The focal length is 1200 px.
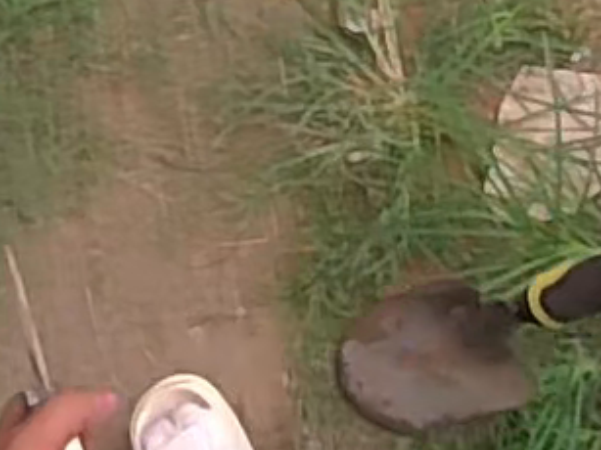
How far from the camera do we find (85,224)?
53.14 inches

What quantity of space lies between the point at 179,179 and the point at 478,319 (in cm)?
81.7

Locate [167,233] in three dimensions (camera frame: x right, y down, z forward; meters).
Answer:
(-0.149, 0.010, 1.368)

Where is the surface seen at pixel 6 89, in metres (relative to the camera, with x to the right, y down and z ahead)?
(-0.329, -0.153, 1.389)

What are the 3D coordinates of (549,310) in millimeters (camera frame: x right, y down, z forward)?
(115, 40, 550)

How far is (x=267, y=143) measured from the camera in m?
1.36

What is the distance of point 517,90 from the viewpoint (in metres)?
1.35

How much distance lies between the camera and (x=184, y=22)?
1396mm

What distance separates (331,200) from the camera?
134.4 cm

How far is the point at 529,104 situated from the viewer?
1.34 metres

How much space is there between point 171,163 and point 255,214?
119mm

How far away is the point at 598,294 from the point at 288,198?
0.83 metres

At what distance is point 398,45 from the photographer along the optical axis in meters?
1.39

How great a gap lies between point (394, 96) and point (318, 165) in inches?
4.67

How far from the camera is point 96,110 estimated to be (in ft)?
4.56

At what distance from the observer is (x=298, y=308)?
130.5 centimetres

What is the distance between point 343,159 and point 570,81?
0.27 m
